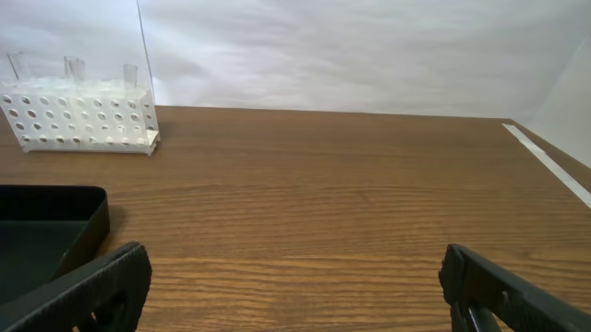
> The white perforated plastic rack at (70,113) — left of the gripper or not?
Yes.
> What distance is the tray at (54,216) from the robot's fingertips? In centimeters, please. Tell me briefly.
Straight-line range from the fingertips to the tray: 33.6 cm.
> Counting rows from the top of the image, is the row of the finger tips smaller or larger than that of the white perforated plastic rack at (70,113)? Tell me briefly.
The row number is larger for the finger tips.
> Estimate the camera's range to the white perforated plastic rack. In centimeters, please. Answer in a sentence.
The white perforated plastic rack has a depth from the camera of 40.4 cm.
